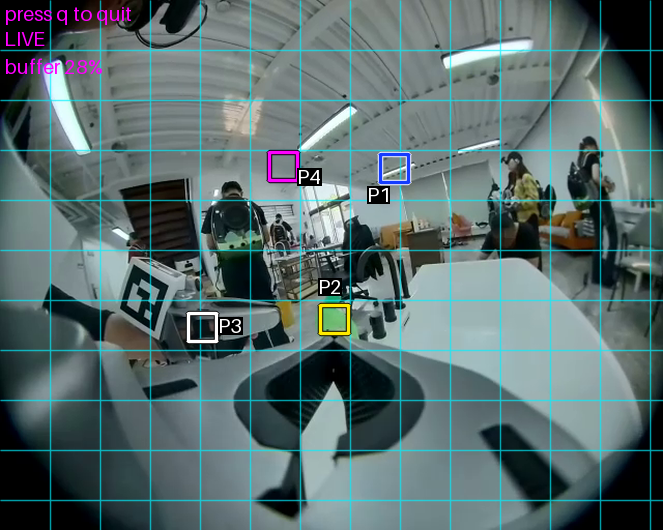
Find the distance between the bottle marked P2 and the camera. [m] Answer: 0.3
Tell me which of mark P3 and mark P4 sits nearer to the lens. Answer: mark P3
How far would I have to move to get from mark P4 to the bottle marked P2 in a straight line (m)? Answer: 3.9
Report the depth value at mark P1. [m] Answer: 4.1
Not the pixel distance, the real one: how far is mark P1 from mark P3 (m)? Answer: 5.3
